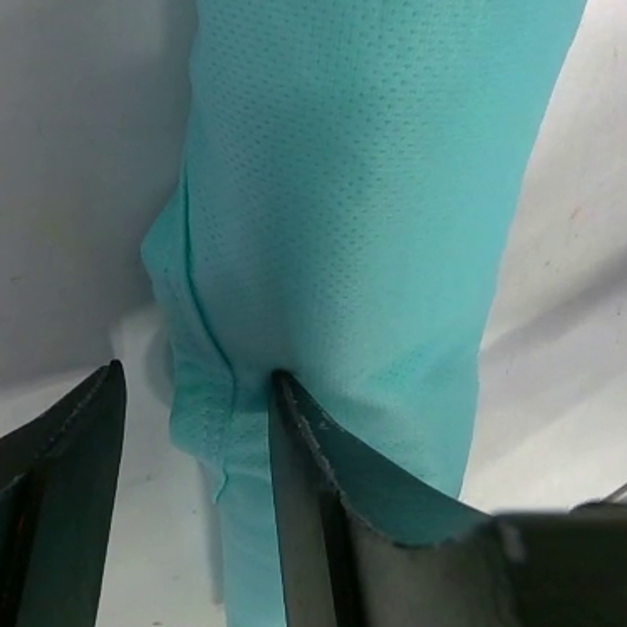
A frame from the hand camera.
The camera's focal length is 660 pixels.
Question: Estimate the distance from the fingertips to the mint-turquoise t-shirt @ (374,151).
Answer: 6.6cm away.

